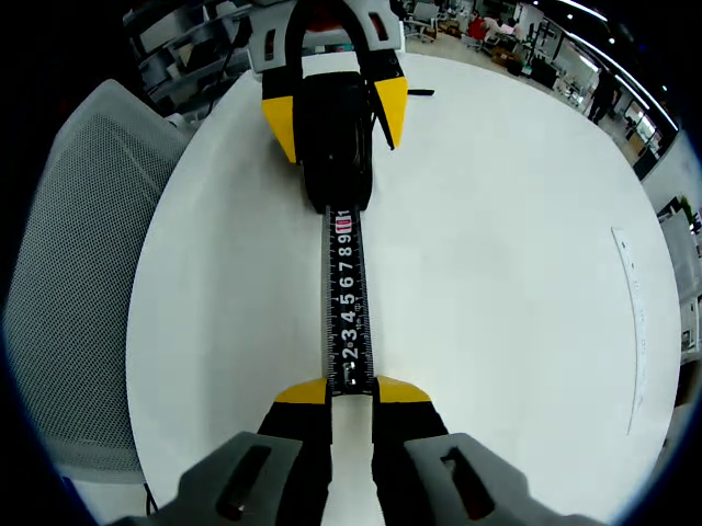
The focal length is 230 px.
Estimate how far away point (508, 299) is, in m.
0.14
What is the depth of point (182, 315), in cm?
14.0
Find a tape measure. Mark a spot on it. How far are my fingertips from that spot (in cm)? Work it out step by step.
Where the fingertips would meet: pixel (361, 377), depth ≈ 12.5 cm
Tape measure: pixel (349, 350), depth ≈ 11.4 cm
Forward = object depth - fingertip depth = 11.4 - 12.5 = -1.1 cm
Right of the fingertips ≈ -0.7 cm
Down from the fingertips ≈ -2.1 cm
Straight-line distance = √(forward² + right² + down²) = √((-1.1)² + (-0.7)² + (-2.1)²) = 2.5 cm
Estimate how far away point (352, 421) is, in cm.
11.7
